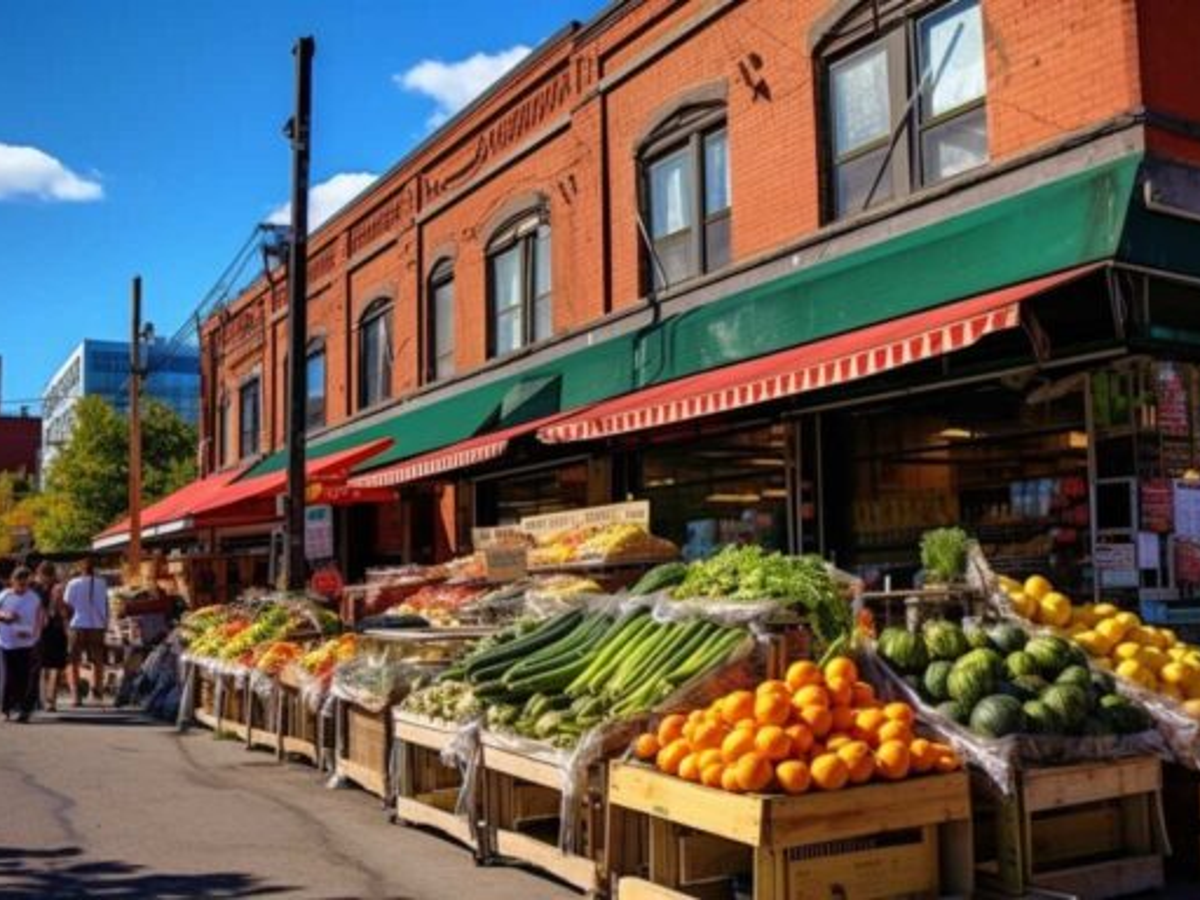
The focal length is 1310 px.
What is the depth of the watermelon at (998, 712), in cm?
602.3
